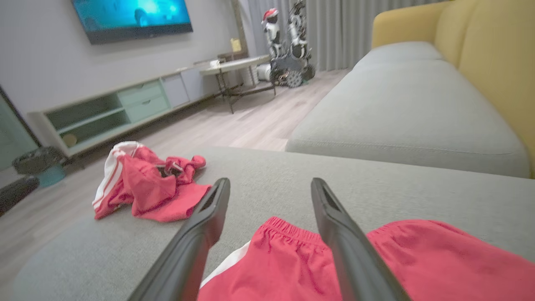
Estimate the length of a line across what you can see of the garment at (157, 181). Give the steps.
Real size ~ 17.4 cm
Endpoints: (103, 179), (197, 184)
Size in the image = sqrt((197 - 103)**2 + (184 - 179)**2) = 94 px
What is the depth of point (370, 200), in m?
0.285
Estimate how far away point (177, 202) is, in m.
0.345
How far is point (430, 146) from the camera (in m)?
0.456
